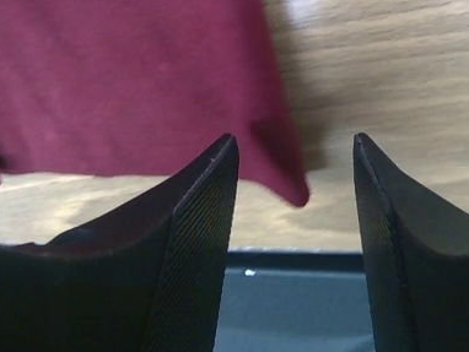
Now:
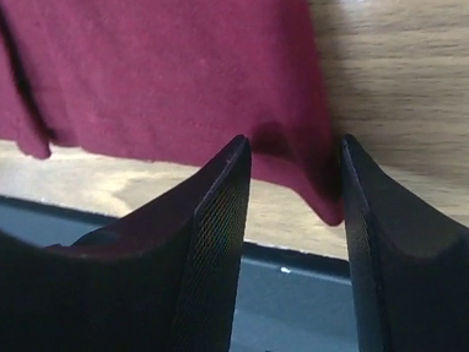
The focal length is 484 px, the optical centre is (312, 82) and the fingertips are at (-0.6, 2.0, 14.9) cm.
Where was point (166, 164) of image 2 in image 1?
[126, 178]
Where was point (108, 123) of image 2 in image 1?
[67, 138]
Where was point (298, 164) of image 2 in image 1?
[264, 157]
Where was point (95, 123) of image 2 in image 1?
[52, 140]
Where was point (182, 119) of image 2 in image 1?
[144, 126]
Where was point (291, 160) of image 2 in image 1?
[256, 154]
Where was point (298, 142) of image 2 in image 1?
[262, 135]
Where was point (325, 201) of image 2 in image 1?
[291, 191]
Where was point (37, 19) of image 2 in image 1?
out of view
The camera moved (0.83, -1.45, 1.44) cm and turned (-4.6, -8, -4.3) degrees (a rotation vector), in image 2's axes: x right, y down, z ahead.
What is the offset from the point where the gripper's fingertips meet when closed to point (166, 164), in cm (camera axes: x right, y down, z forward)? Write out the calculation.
Same point in image 1: (126, 178)
Lens distortion: small
Without the rotation = (126, 178) rotated by (4.6, 8, 4.3) degrees = (197, 124)
Parallax in y = 124 − 164 = -40 px
Pixels from centre = 124 − 82 = 42 px
Depth = (focal length × move down − pixels from centre × move ahead) ÷ parallax = (484 × (-1.45) − 42 × 1.44) ÷ (-40) = (-701.8 − 60.48) ÷ (-40) = -762.28 ÷ (-40) = 19.1 cm
Right of the camera = (x − centre x) × depth ÷ focal length = (166 − 312) × 19.1 ÷ 484 = -5.8 cm
Down from the camera = (y − centre y) × depth ÷ focal length = (164 − 82) × 19.1 ÷ 484 = 3.2 cm
Offset = (right, down, depth) − fingertips = (-5.8, 3.2, 19.1) − (-0.6, 2.0, 14.9) = (-5.2, 1.2, 4.2) cm
Between the fingers? no
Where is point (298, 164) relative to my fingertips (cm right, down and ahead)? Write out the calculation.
Same point in image 1: (264, 157)
Lens distortion: small
Without the rotation = (264, 157) rotated by (4.6, 8, 4.3) degrees = (328, 116)
Parallax in y = 116 − 164 = -48 px
Pixels from centre = 116 − 82 = 34 px
Depth = (focal length × move down − pixels from centre × move ahead) ÷ parallax = (484 × (-1.45) − 34 × 1.44) ÷ (-48) = (-701.8 − 48.96) ÷ (-48) = -750.76 ÷ (-48) = 15.6 cm
Right of the camera = (x − centre x) × depth ÷ focal length = (298 − 312) × 15.6 ÷ 484 = -0.5 cm
Down from the camera = (y − centre y) × depth ÷ focal length = (164 − 82) × 15.6 ÷ 484 = 2.6 cm
Offset = (right, down, depth) − fingertips = (-0.5, 2.6, 15.6) − (-0.6, 2.0, 14.9) = (0.1, 0.6, 0.7) cm
Between the fingers? yes
